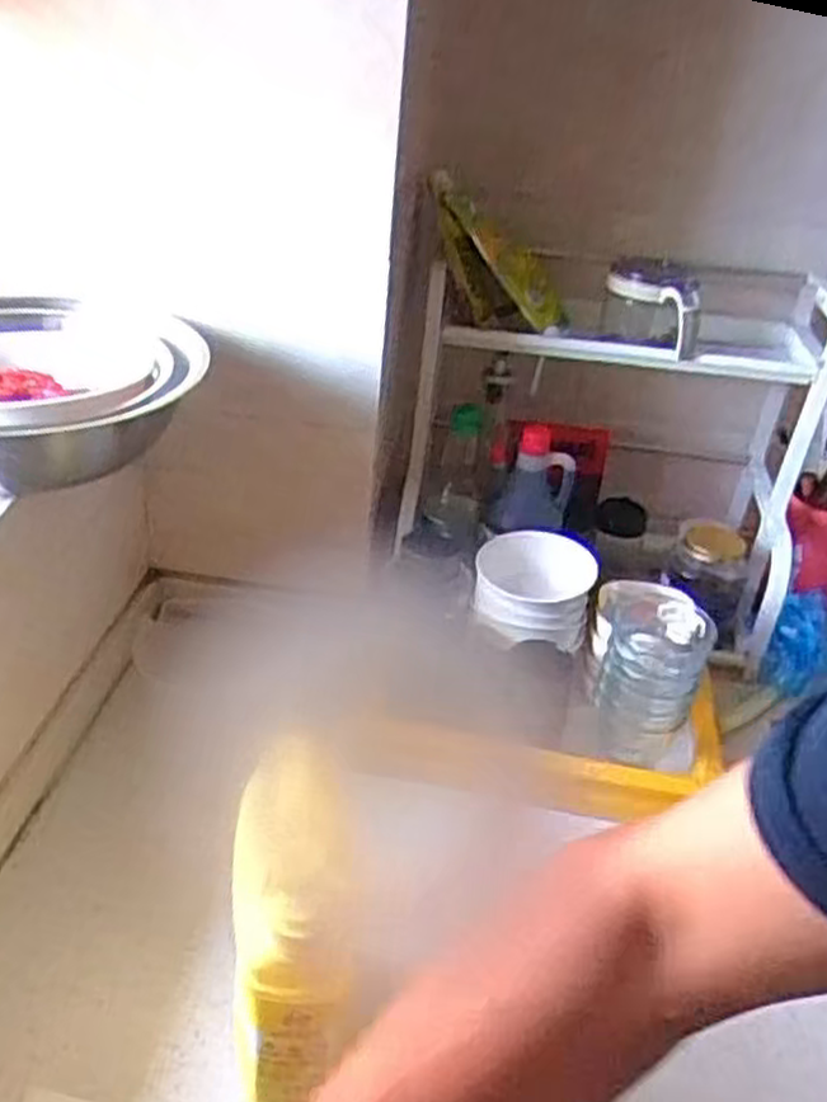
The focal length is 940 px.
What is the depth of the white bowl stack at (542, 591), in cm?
89.4
